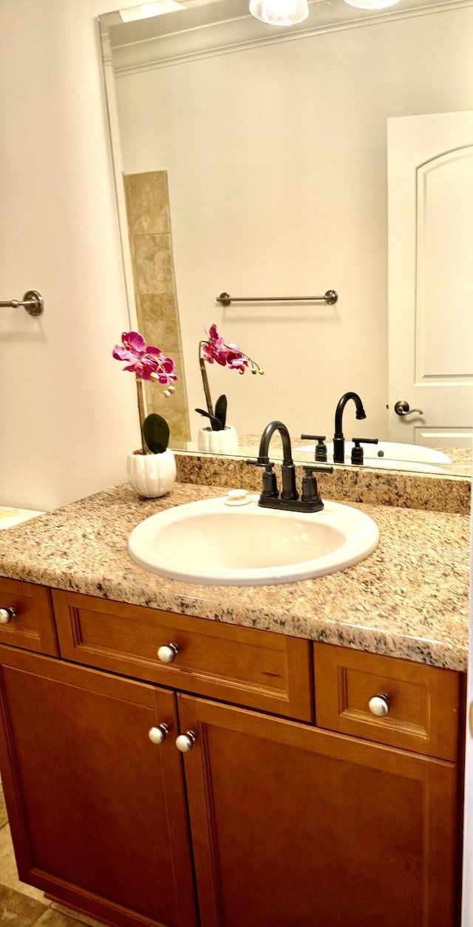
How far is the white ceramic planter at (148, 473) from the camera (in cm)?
159.6
